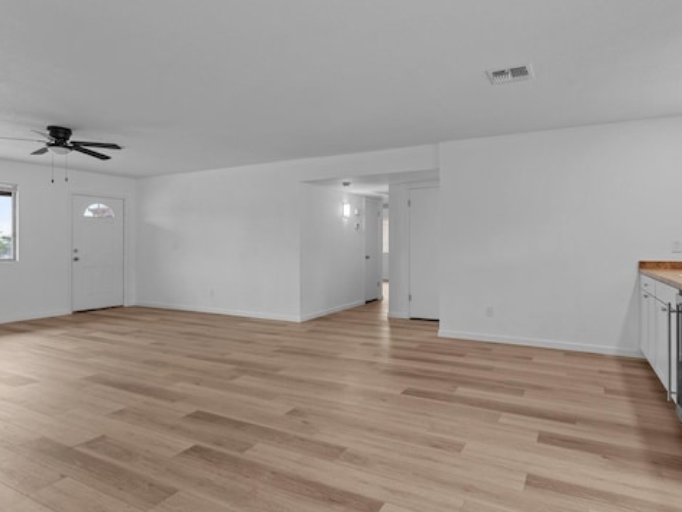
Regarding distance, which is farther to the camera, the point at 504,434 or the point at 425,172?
the point at 425,172

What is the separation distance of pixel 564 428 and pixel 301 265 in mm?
4536

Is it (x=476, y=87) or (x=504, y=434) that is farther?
(x=476, y=87)

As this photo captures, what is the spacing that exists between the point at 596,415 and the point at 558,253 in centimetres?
220

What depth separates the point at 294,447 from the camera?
2.53m

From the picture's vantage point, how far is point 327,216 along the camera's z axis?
7.19 meters

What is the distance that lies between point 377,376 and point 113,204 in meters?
6.76

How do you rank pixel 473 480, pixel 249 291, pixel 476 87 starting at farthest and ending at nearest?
pixel 249 291
pixel 476 87
pixel 473 480

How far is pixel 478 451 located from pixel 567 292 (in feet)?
9.42

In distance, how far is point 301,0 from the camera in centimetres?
219

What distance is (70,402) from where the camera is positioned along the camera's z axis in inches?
132

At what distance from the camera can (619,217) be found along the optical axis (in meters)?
4.25

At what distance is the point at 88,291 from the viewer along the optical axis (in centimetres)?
787

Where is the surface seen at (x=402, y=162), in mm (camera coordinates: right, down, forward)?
(873, -1301, 5638)

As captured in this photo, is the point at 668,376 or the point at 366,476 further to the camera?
the point at 668,376

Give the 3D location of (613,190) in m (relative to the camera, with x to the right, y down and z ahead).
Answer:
(2.98, -0.72, 4.27)

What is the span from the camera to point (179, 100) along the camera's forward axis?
3837 mm

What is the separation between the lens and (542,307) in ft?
15.3

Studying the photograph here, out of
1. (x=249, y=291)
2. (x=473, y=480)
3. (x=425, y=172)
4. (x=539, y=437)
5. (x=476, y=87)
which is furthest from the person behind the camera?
(x=249, y=291)

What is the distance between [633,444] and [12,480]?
3.48 metres

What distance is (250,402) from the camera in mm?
3257

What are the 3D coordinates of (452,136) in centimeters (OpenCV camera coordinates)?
(140, -148, 496)

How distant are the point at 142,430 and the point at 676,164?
5317 mm
